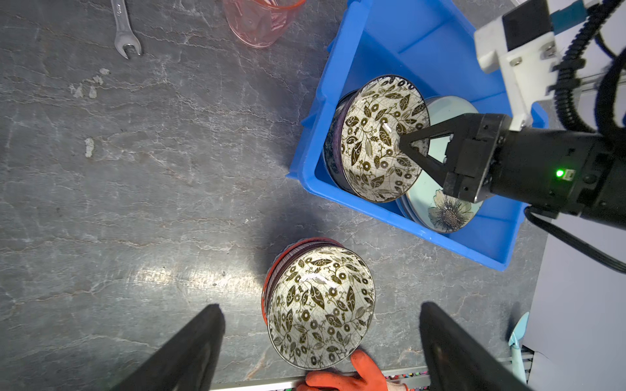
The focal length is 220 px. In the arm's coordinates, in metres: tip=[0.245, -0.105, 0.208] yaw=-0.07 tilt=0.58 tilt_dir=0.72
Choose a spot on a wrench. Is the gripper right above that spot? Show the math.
Wrench: at (123, 33)
Spot straight below the gripper: (246, 226)
Gap right in the picture ~ -0.110 m
Gap up in the picture ~ 0.185 m
Picture right, in the arm's axes = (cos(yaw), sin(yaw)) = (cos(-0.07), sin(-0.07)) = (0.998, -0.070)
Picture up, in the arm's axes = (-sin(yaw), cos(yaw)) = (0.070, 0.998)
Move = gap right * picture right + gap up * picture up = -0.110 * (0.998, -0.070) + 0.185 * (0.070, 0.998) = (-0.097, 0.192) m
Goal = tip + move = (0.245, -0.105) + (-0.097, 0.192) = (0.148, 0.087) m
Length of the move = sqrt((-0.097)**2 + 0.192**2) = 0.215 m
Lined up (within 0.02 m)? 0.215 >= 0.02, so no
